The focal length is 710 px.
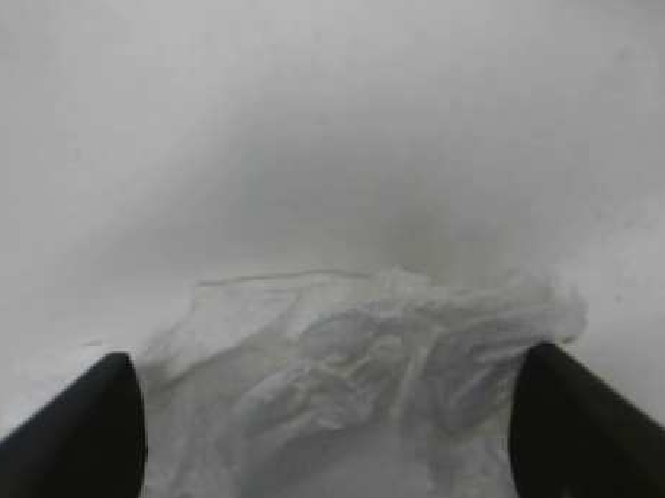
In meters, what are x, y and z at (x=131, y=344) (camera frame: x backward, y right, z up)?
(-0.149, -0.042, -0.020)

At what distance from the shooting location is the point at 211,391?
147 mm

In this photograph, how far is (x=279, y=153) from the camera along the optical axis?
141 mm

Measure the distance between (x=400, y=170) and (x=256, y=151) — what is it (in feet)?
0.09

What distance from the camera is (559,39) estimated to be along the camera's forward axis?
13.6 centimetres

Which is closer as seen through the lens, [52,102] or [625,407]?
[625,407]

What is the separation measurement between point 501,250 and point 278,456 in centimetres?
6.4

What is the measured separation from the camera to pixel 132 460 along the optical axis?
0.375 ft

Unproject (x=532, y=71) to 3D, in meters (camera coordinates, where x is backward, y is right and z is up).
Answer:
(-0.137, 0.038, 0.034)

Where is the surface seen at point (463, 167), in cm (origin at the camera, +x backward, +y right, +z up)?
(-14.1, 2.6, 1.6)

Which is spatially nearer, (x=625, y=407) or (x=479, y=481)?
(x=625, y=407)

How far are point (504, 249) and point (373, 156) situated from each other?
0.108 ft

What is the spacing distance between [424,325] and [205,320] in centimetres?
4.5

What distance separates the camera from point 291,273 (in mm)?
146

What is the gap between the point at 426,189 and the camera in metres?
0.14

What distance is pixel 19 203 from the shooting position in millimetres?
143

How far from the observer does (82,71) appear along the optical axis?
5.42 inches

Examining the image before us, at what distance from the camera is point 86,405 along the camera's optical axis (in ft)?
0.32

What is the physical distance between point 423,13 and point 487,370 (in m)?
0.07

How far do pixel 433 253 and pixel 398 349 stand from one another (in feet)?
0.07

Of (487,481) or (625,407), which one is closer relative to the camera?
(625,407)
